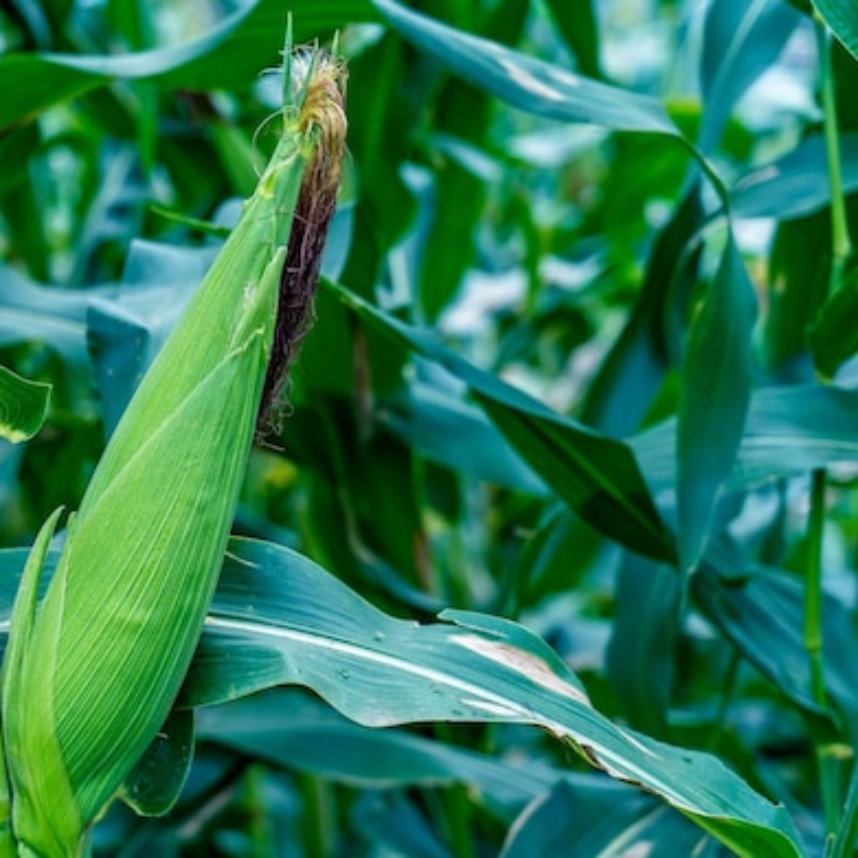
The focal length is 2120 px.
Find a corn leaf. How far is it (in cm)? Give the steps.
Position in the image: (712, 402)
Opposite edges: (685, 569), (729, 235)
Apparent size = √((729 − 685)² + (569 − 235)²) = 337 px
True size ≈ 15.5 cm
Depth = focal length × true size ÷ apparent size = 2120 × 15.5 ÷ 337 = 97.5 cm
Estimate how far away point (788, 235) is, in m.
1.16
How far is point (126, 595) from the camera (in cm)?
75.1
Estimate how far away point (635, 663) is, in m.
1.10
